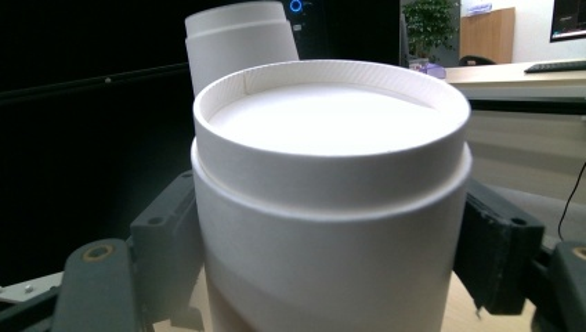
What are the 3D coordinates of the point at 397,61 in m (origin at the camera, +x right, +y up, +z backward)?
(0.456, 0.453, -1.305)

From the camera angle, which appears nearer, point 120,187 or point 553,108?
point 553,108

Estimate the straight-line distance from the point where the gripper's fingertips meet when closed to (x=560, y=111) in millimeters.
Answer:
1053

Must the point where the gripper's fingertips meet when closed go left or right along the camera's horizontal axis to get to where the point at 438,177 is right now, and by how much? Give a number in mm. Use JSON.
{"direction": "right", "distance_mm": 20}

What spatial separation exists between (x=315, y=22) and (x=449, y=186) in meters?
1.65

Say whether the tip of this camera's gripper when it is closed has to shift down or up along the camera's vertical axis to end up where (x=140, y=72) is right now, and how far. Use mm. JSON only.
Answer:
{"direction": "up", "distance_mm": 375}

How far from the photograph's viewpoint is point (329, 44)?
1561 mm

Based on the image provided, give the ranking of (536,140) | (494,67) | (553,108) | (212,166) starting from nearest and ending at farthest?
(212,166)
(553,108)
(536,140)
(494,67)

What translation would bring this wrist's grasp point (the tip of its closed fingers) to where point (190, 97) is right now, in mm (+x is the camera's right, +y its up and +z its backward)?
(-458, 303, -1200)

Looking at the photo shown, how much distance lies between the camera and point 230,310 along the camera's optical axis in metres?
0.07

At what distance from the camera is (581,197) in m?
1.18

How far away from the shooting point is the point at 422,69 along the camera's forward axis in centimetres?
173.2

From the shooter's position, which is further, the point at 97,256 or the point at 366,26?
the point at 366,26

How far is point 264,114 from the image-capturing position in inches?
3.22

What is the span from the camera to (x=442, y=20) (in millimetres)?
4161

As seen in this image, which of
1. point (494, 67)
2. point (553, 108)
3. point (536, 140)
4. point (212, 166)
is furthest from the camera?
point (494, 67)

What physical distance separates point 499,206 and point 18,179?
143.4 centimetres

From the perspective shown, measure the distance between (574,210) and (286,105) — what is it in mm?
1627

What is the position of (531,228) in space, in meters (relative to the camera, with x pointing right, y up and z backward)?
(0.054, -0.014, -0.067)

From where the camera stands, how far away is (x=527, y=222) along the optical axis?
6.8 cm

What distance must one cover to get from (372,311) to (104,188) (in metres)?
1.41

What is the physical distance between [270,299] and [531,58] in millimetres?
4853

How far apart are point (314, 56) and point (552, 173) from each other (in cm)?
118.6

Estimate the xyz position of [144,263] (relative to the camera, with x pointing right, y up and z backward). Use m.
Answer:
(-0.034, -0.023, -0.069)

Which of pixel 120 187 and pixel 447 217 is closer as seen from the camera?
pixel 447 217

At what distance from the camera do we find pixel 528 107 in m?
0.90

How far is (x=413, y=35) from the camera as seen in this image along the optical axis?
4297mm
